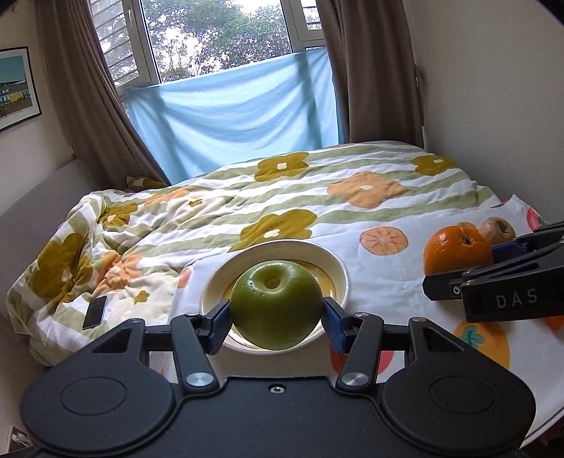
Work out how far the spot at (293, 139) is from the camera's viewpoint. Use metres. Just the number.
1.591

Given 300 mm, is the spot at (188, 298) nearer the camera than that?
No

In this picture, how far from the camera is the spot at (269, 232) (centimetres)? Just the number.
82.6

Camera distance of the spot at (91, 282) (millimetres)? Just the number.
770

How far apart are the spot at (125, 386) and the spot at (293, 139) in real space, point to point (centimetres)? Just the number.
170.1

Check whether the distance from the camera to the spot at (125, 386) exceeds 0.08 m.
No

